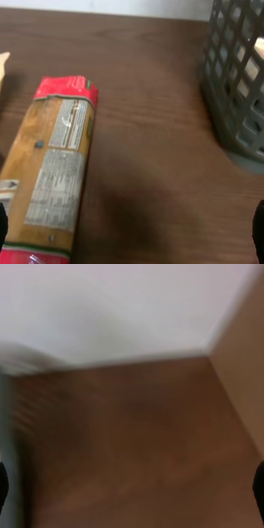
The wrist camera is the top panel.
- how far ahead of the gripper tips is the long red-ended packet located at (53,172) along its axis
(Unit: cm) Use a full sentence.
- The forward distance from the fingertips along the tool axis to the long red-ended packet located at (53,172) is 12.3 cm.
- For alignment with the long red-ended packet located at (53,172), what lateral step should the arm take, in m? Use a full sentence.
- Measured left/right from the fingertips, the long red-ended packet located at (53,172) sits 0.065 m to the left.
